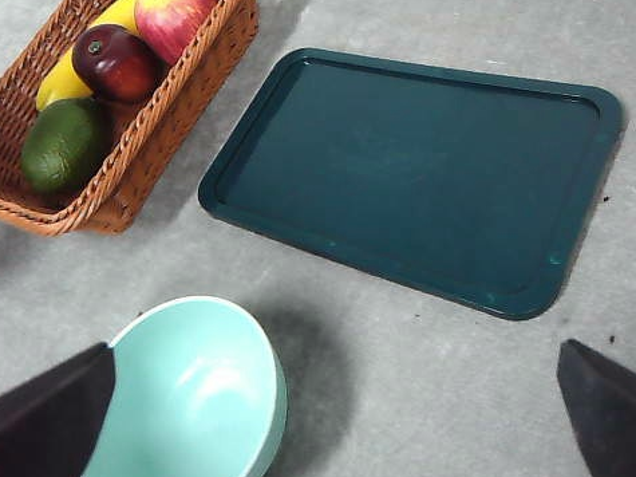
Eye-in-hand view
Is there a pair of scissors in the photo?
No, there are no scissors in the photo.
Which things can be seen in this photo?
There is a wicker basket of fruit, a dark green tray, a mint-coloured bowl and two dark gripper fingers.
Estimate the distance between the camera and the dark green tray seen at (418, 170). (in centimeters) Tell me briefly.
Approximately 39.9 cm.
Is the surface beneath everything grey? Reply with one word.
Yes
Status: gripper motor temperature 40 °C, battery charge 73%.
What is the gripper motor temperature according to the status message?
The gripper motor temperature is 40 °C.
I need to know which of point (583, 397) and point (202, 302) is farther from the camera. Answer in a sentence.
I think point (202, 302).
